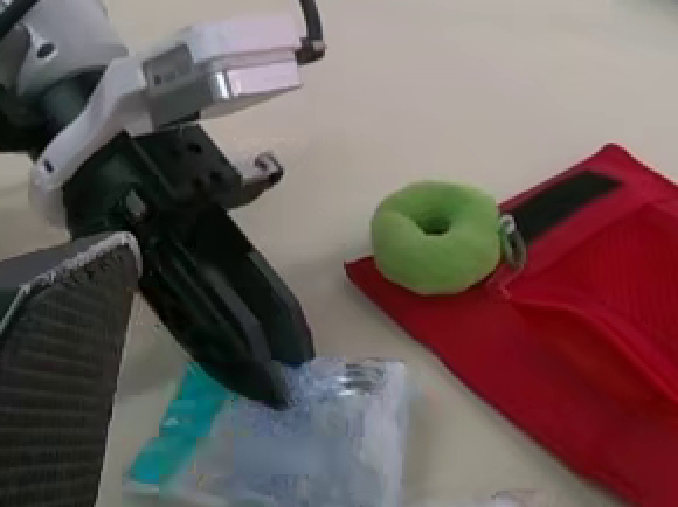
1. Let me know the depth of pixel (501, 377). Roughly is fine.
34 centimetres.
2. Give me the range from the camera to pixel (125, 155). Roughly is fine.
31 centimetres.
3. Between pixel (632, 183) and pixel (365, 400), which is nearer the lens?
Pixel (365, 400).
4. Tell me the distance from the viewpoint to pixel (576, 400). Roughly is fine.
32 centimetres.
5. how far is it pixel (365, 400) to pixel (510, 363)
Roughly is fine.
6 centimetres.
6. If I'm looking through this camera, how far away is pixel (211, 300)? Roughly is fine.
31 centimetres.
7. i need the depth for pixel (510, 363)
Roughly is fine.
34 centimetres.
